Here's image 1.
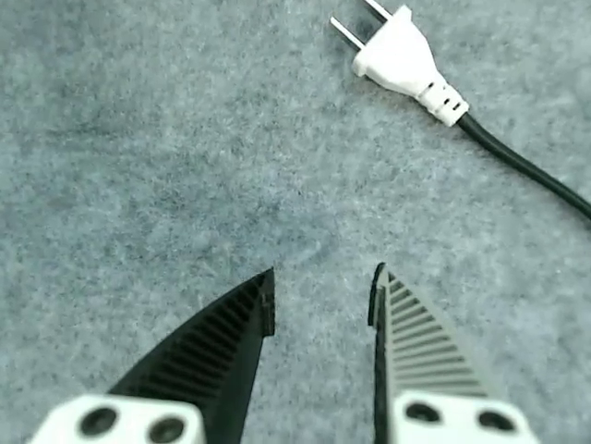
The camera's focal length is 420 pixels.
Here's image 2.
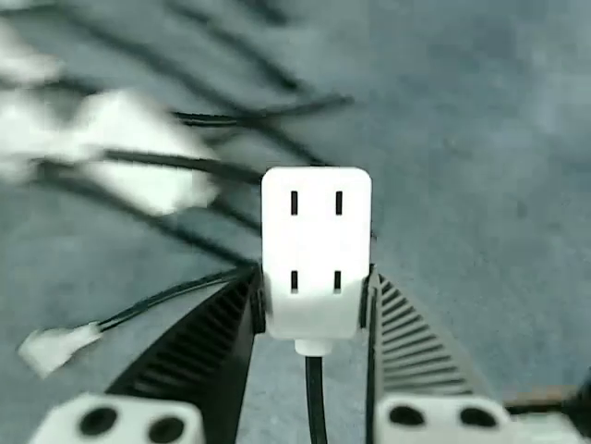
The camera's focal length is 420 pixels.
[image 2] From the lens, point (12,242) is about twenty-one centimetres away.
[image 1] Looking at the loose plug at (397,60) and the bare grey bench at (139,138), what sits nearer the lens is the loose plug.
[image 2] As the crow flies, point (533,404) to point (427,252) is twelve centimetres.
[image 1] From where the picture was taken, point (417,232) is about fourteen centimetres away.
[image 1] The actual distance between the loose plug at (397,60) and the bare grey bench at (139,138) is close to nine centimetres.
